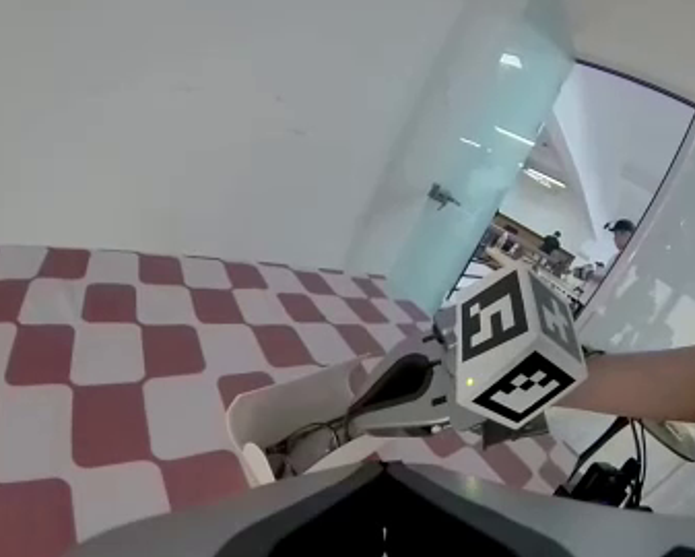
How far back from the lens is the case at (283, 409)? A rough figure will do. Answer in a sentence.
Relative to the camera, the case at (283, 409) sits at a depth of 28 cm.

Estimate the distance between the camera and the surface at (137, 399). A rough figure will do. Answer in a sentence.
The range from the camera to the surface at (137, 399) is 25 cm.

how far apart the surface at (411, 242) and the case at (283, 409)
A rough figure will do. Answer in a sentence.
From the surface at (411, 242) to the case at (283, 409) it is 152 cm.

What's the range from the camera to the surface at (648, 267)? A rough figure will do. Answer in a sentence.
Looking through the camera, the surface at (648, 267) is about 137 cm away.

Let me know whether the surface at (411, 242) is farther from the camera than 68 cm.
yes

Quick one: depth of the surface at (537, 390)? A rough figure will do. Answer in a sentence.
Seen from the camera, the surface at (537, 390) lies at a depth of 16 cm.

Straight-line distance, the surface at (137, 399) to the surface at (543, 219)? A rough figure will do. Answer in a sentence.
The distance from the surface at (137, 399) to the surface at (543, 219) is 349 cm.

